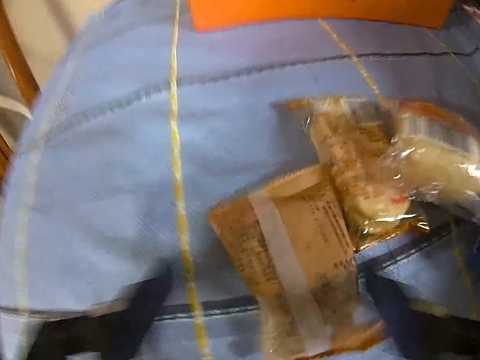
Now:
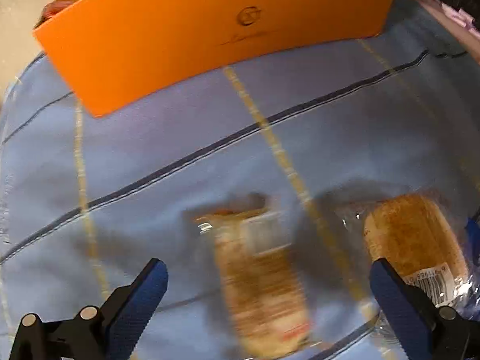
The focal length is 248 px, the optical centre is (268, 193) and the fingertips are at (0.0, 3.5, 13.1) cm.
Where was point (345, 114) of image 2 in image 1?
[415, 68]
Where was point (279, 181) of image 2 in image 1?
[368, 92]
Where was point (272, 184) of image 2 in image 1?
[362, 92]
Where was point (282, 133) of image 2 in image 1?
[367, 66]
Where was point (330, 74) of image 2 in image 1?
[402, 43]
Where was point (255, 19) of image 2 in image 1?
out of view
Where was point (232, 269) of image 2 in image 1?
[336, 133]
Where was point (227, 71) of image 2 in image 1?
[321, 21]
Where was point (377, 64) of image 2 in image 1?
[439, 46]
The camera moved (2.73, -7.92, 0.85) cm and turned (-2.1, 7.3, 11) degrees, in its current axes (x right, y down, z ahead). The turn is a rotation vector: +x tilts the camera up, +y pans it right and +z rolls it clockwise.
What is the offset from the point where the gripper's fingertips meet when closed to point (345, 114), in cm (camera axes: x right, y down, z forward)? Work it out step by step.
In image 1: (415, 68)
Lens distortion: too large to triangulate
Estimated depth ≈ 17.2 cm
Right of the camera ≈ 5.8 cm
Down from the camera ≈ -5.9 cm
From the fingertips = (right, down, depth) − fingertips = (5.8, -5.9, 17.2) − (0.0, 3.5, 13.1) = (5.8, -9.4, 4.1) cm
Between the fingers? no
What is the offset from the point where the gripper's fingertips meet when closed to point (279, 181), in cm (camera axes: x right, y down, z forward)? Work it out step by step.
In image 1: (368, 92)
Lens distortion: too large to triangulate
Estimated depth ≈ 15.4 cm
Right of the camera = (x − centre x) × depth / focal length = (279 − 268) × 15.4 / 248 = 0.7 cm
Down from the camera = (y − centre y) × depth / focal length = (181 − 193) × 15.4 / 248 = -0.7 cm
From the fingertips = (right, down, depth) − fingertips = (0.7, -0.7, 15.4) − (0.0, 3.5, 13.1) = (0.7, -4.2, 2.3) cm
Between the fingers? no
